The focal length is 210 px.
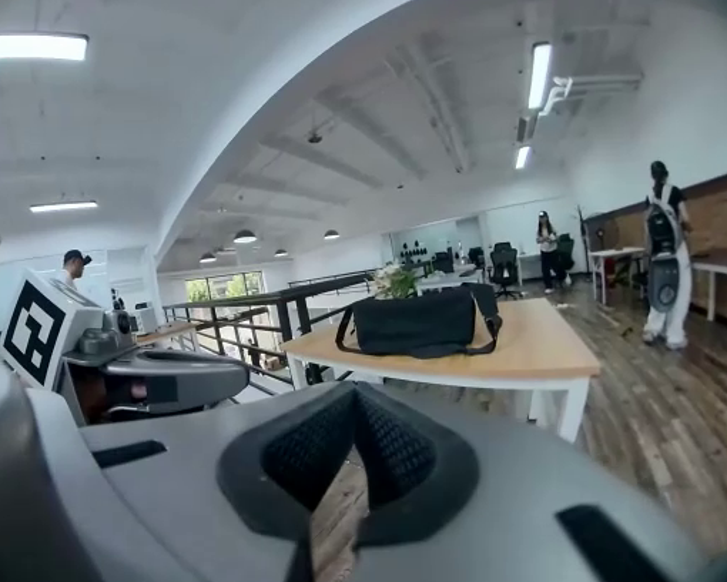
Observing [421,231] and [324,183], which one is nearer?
[324,183]

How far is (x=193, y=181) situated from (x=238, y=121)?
104.4 cm

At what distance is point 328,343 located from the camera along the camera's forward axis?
96.2cm

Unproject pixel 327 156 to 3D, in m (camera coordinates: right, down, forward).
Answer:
(-0.786, -2.964, 4.186)

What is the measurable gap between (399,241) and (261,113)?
6.060 m

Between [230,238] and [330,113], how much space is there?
4767 mm

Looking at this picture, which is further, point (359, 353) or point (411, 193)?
point (411, 193)

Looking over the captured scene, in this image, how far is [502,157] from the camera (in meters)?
4.425

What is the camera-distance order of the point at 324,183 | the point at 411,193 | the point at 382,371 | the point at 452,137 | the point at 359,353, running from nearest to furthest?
the point at 382,371, the point at 359,353, the point at 452,137, the point at 324,183, the point at 411,193

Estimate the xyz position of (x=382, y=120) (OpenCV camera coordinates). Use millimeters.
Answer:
(361, -2979, 3137)

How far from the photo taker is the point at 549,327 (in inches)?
24.87

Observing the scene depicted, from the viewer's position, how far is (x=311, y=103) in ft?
8.146

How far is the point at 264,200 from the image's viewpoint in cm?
513.0

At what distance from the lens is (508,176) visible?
466.7 cm

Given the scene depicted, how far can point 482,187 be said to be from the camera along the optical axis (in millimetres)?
5162

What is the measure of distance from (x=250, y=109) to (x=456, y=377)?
5.885ft

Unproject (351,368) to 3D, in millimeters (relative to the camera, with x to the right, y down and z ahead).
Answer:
(-43, 284, 759)

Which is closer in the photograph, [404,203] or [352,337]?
[352,337]

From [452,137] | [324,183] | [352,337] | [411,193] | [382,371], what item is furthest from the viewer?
[411,193]

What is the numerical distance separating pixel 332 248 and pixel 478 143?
502.4 cm

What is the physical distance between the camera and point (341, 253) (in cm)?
685.4

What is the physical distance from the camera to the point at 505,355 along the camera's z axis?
1.780ft

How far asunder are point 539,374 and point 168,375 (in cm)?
66.1
